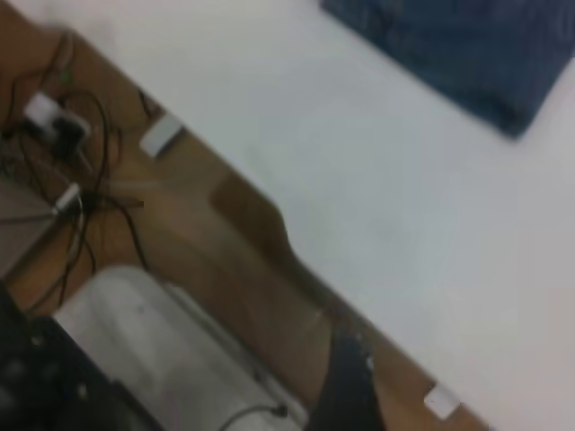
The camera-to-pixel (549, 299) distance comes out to 18.3 in.
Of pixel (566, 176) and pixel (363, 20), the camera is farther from pixel (363, 20).
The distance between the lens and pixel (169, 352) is 33.1 in.
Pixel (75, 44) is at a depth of 69.5 in.
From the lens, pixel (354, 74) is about 21.7 in away.
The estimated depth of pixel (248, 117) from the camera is 22.0 in.
